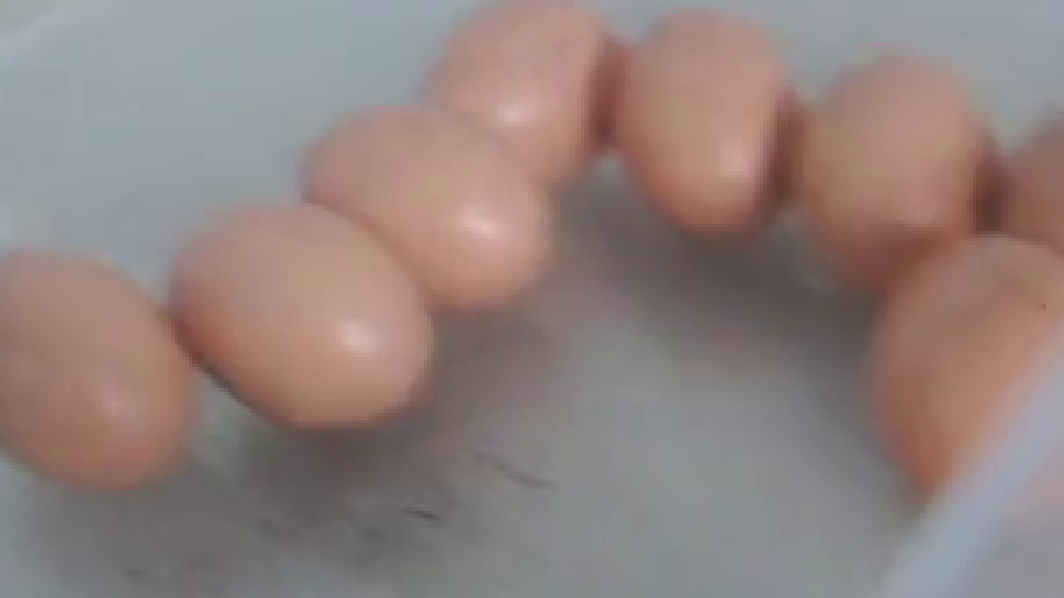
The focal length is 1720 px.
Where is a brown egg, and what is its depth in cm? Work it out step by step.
Position in the image: (71, 372)
Endpoints: (73, 257), (73, 484)
Span in the image = 484 − 257 = 227 px
Actual span ≈ 4.4 cm
Depth = focal length × actual span ÷ span in the image = 1720 × 4.4 ÷ 227 = 33.3 cm
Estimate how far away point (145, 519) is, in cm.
34.8
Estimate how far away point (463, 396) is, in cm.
36.9
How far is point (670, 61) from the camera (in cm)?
37.9
